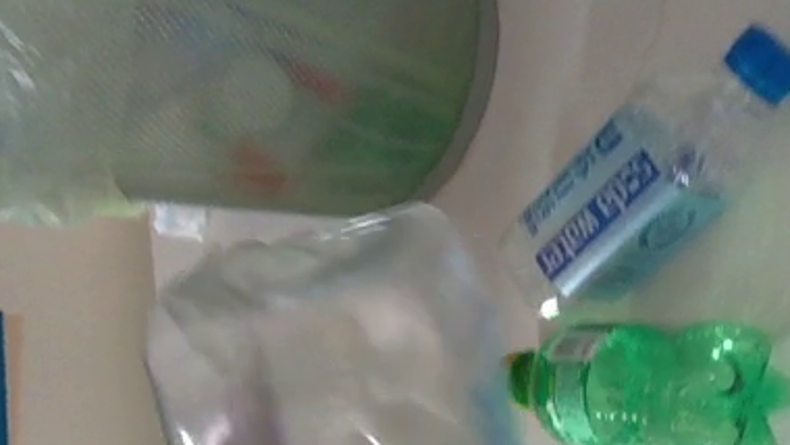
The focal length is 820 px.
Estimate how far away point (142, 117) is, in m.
0.37
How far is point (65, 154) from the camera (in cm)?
34.9
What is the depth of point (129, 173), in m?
0.39
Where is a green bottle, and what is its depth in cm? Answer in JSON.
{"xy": [687, 396], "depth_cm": 32.7}
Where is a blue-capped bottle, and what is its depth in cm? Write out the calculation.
Position in the image: (660, 171)
Endpoints: (534, 307), (779, 41)
Apparent span = √((779 - 534)² + (307 - 41)²) = 362 px
True span ≈ 16.0 cm
Distance from the camera = focal length × true span / apparent span = 820 × 16.0 / 362 = 36.2 cm
